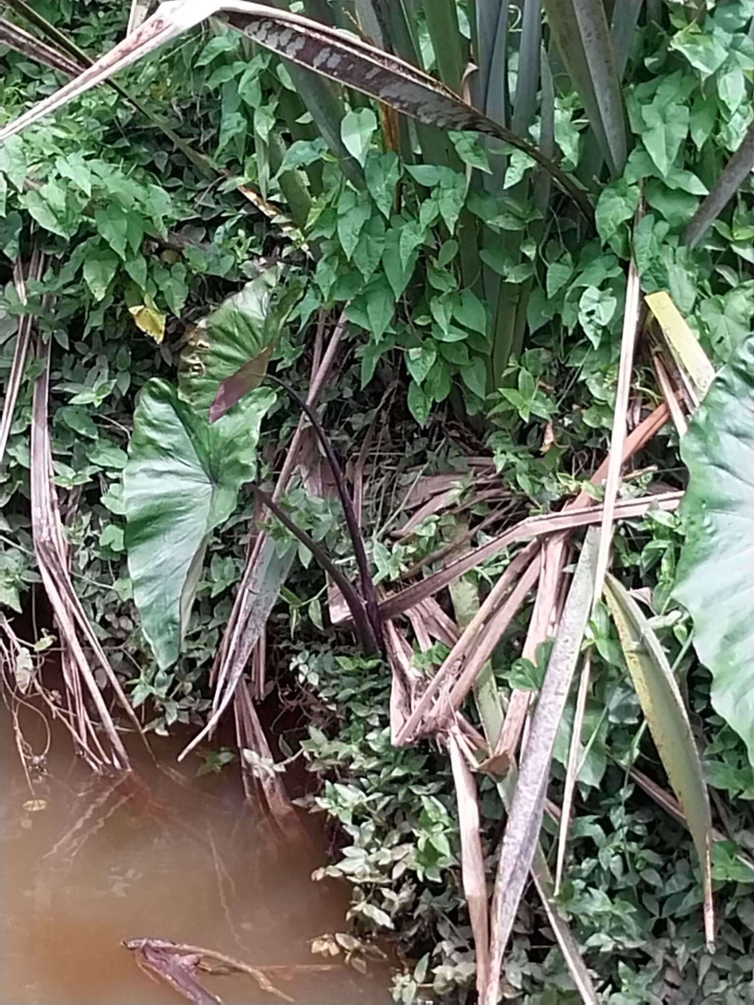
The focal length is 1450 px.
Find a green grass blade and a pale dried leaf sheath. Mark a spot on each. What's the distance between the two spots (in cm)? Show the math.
Green grass blade: at (665, 727), depth: about 201.4 cm
Pale dried leaf sheath: at (605, 540), depth: about 208.0 cm
Offset across the image: about 27.0 cm
Depth offset = 208.0 - 201.4 = 6.6 cm
Straight-line distance = sqrt(offset across the image^2 + depth offset^2) = sqrt(27.0^2 + 6.6^2) = 27.8 cm
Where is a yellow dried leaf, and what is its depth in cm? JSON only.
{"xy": [682, 341], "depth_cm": 215.6}
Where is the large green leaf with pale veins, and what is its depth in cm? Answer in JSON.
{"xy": [181, 500], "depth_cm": 210.4}
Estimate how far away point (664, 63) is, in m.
2.196
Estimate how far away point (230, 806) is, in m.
2.499
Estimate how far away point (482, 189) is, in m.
2.276
